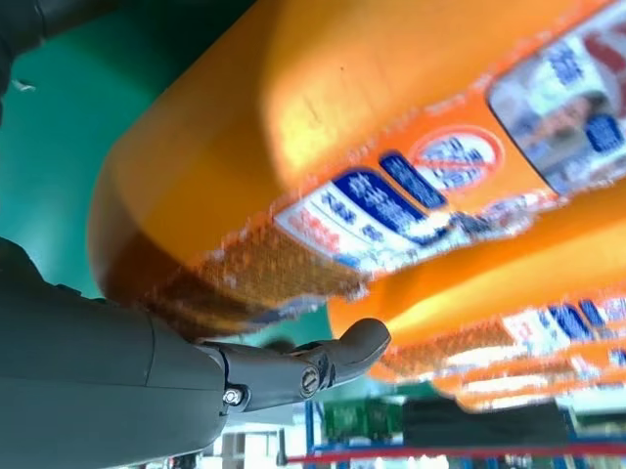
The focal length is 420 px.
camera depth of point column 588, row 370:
24.6 cm.
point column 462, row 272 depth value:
17.3 cm.
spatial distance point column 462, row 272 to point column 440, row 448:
75.8 cm.
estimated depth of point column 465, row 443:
78.4 cm.
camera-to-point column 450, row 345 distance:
19.2 cm.
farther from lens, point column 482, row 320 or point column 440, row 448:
Point column 440, row 448.
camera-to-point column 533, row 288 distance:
16.3 cm.
